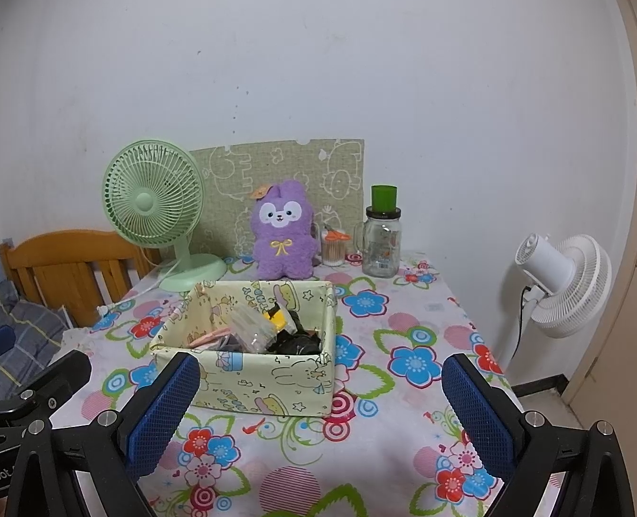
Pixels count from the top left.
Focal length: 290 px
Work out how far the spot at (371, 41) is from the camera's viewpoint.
about 53.6 cm
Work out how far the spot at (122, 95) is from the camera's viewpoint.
about 57.0 cm
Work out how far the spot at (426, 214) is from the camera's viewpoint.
about 69.8 cm
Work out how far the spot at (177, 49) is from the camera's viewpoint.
about 53.3 cm
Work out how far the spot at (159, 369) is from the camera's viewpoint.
about 27.2 cm
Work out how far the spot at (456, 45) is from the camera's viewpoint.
about 52.0 cm
